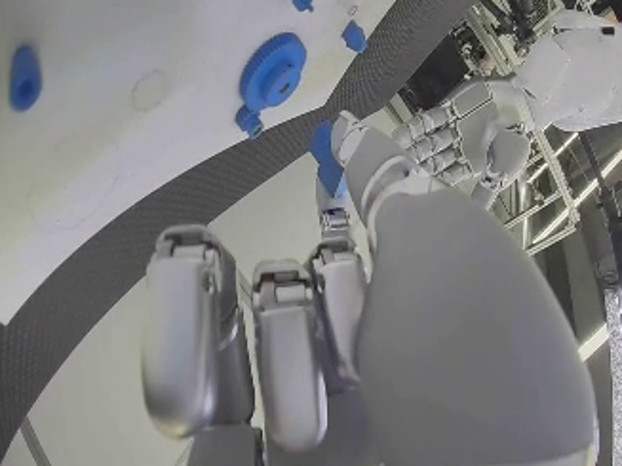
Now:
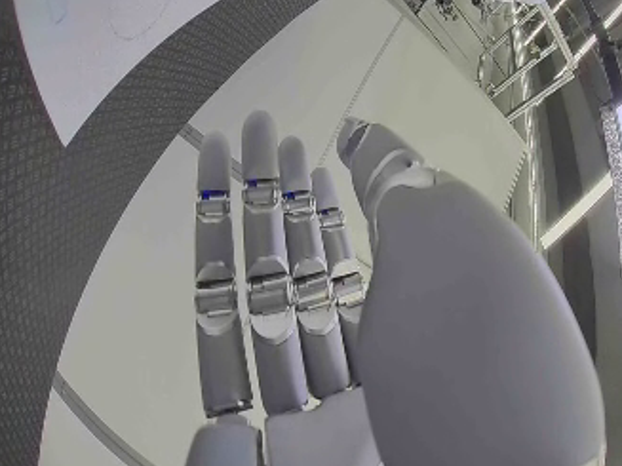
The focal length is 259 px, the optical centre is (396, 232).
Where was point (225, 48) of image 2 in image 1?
[201, 205]
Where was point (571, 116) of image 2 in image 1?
[570, 266]
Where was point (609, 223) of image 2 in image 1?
[603, 372]
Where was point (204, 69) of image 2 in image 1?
[174, 227]
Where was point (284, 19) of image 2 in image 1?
[280, 168]
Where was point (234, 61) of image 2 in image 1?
[215, 213]
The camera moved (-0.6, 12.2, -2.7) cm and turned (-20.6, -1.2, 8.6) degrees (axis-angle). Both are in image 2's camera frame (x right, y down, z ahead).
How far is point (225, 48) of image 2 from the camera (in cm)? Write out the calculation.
Same point in image 1: (201, 205)
Lens distortion: too large to triangulate
Depth by eye ≈ 28.1 cm
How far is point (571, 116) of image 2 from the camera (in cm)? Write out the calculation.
Same point in image 1: (570, 266)
Lens distortion: too large to triangulate
Depth by eye ≈ 261.1 cm
